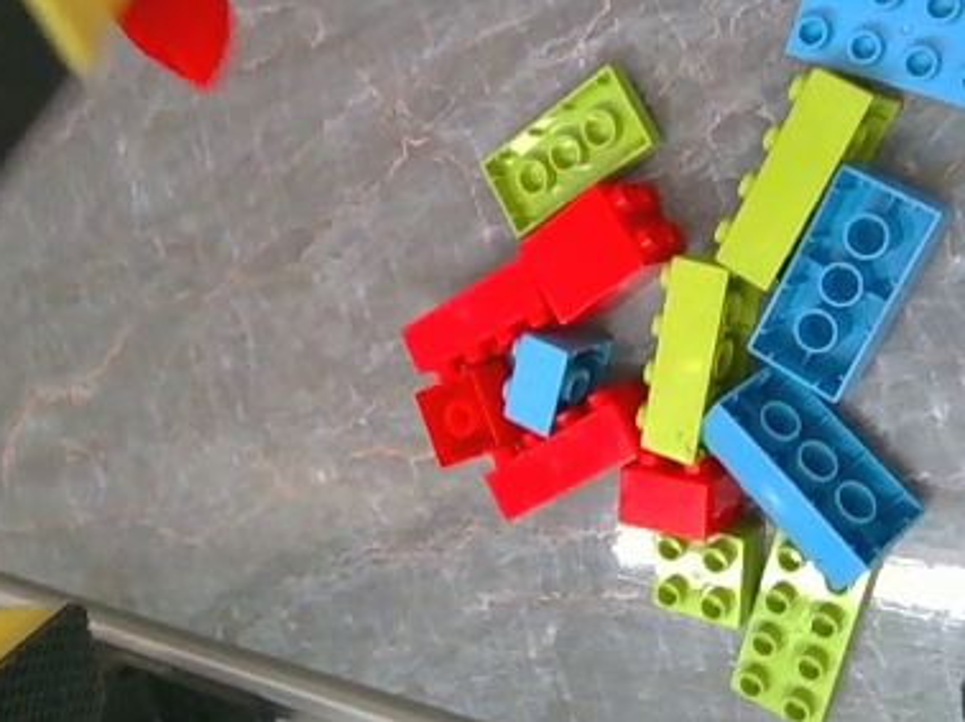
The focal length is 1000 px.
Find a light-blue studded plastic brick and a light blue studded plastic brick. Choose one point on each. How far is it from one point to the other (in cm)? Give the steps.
Light-blue studded plastic brick: pixel (899, 26), depth ≈ 27.8 cm
Light blue studded plastic brick: pixel (774, 434), depth ≈ 30.4 cm
Gap across the image ≈ 12.2 cm
Depth gap = 30.4 - 27.8 = 2.6 cm
Distance = √(gap across the image² + depth gap²) = √(12.2² + 2.6²) = 12.5 cm
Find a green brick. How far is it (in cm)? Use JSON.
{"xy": [598, 131], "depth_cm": 34.8}
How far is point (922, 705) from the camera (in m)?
0.311
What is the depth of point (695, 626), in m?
0.354
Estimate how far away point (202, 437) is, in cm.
50.0
